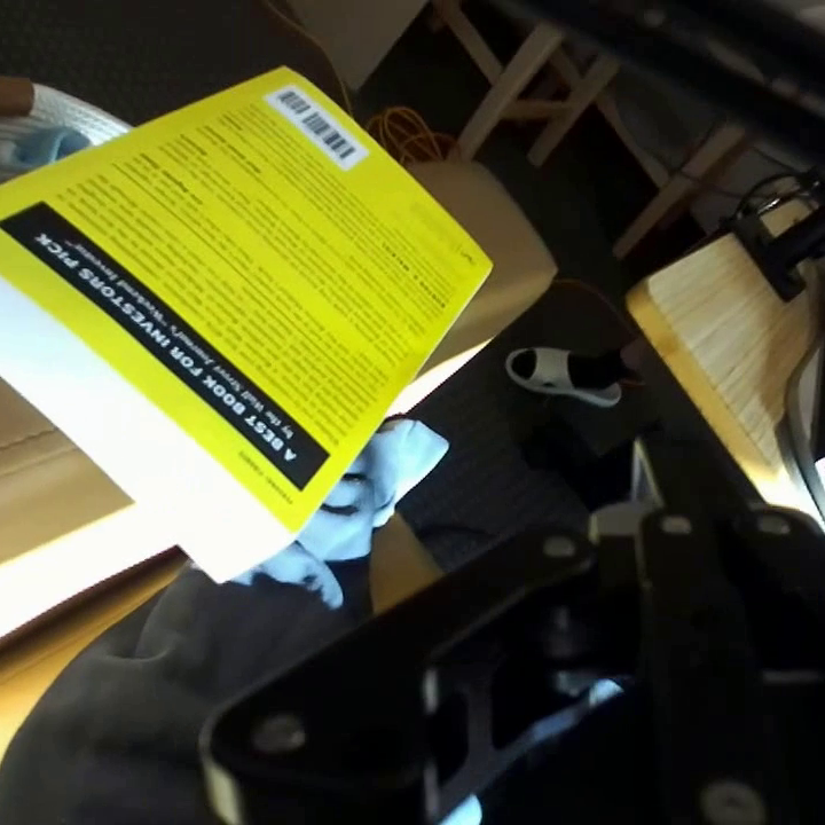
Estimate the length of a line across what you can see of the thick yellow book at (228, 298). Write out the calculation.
True size ≈ 13.7 cm
Opposite edges: (73, 155), (373, 431)
Size in the image = √((373 − 73)² + (431 − 155)²) = 408 px
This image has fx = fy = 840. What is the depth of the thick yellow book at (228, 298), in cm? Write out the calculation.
Distance = focal length × true size / size in the image = 840 × 13.7 / 408 = 28.2 cm
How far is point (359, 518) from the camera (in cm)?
56.5
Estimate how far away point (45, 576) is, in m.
0.371
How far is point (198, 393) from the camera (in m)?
0.265
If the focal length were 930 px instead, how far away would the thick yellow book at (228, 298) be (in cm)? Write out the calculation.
Distance = focal length × true size / size in the image = 930 × 13.7 / 408 = 31.2 cm
